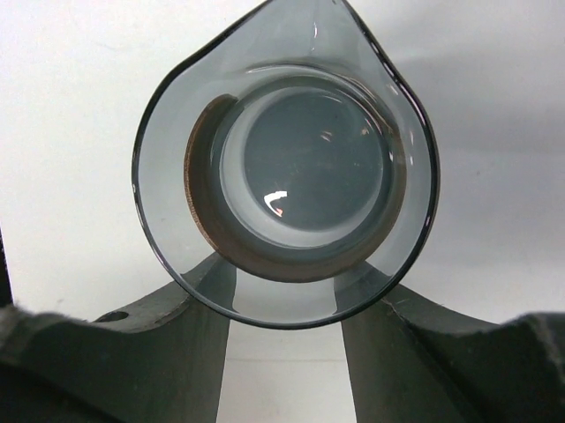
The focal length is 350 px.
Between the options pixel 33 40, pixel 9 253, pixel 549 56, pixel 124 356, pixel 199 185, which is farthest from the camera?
pixel 9 253

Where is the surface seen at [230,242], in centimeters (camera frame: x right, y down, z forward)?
(-1.8, 1.0, 11.3)

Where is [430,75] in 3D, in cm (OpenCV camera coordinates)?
(7.8, -7.5, 18.6)

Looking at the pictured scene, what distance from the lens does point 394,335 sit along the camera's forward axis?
0.07 m

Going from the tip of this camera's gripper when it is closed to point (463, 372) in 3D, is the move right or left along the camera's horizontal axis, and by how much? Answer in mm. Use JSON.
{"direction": "right", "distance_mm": 26}

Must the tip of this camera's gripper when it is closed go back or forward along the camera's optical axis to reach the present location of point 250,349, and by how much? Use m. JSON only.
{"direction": "forward", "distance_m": 0.081}

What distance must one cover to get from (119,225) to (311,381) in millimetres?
164

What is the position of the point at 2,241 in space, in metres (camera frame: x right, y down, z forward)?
(-0.203, 0.020, 0.244)

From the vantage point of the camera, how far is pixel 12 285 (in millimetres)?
248

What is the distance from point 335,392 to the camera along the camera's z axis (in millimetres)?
228

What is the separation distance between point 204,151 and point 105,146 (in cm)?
14.5

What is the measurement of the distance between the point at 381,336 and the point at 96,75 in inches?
8.79

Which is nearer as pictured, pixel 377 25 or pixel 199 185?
pixel 199 185

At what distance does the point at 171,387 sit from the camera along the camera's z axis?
70 mm

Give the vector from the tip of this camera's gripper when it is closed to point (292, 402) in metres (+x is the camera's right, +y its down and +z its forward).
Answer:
(0.005, 0.112, 0.084)

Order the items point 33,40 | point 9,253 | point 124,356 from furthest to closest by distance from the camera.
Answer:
point 9,253 → point 33,40 → point 124,356

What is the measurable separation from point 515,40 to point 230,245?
7.18 inches

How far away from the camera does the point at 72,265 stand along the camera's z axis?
23.8 centimetres

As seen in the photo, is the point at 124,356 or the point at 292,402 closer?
the point at 124,356

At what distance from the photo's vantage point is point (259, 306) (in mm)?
96

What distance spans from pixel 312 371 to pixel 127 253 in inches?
5.75

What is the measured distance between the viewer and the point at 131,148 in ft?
0.71

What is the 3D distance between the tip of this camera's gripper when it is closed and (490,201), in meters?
0.13

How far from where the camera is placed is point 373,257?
105mm

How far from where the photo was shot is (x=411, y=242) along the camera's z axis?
3.66 inches

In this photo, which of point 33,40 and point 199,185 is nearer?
point 199,185

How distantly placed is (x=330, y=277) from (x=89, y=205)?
190 millimetres
